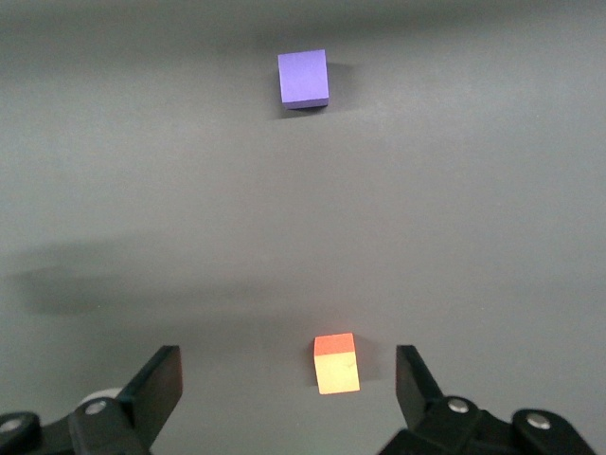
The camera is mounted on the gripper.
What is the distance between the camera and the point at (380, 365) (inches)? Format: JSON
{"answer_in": 23.4}
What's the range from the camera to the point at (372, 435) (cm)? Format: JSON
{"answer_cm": 61.8}
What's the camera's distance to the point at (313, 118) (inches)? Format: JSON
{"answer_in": 21.0}
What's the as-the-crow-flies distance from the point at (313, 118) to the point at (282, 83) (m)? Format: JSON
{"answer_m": 0.082}
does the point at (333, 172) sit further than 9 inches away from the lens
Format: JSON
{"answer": true}
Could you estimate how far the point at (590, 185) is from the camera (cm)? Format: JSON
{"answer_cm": 52.8}
